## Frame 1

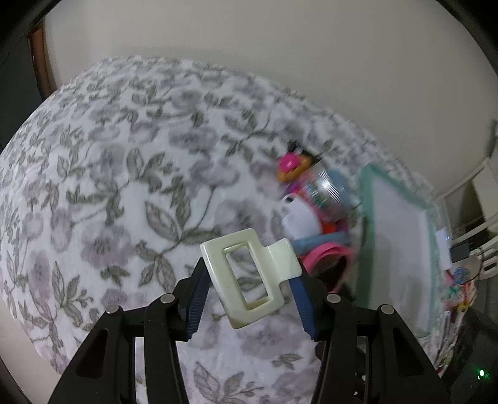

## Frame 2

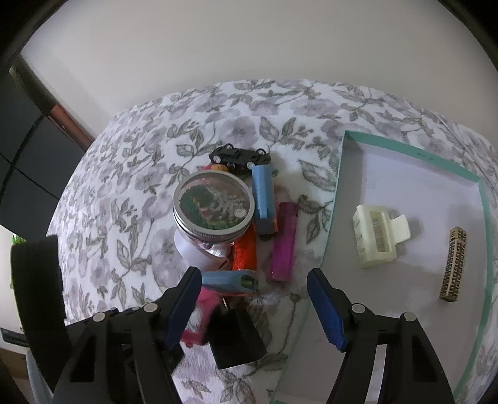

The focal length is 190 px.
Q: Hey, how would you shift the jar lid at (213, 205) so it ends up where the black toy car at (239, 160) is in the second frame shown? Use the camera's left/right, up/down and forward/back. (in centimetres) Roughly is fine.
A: right by 2; up by 6; forward by 6
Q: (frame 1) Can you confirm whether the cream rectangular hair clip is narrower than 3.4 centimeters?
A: no
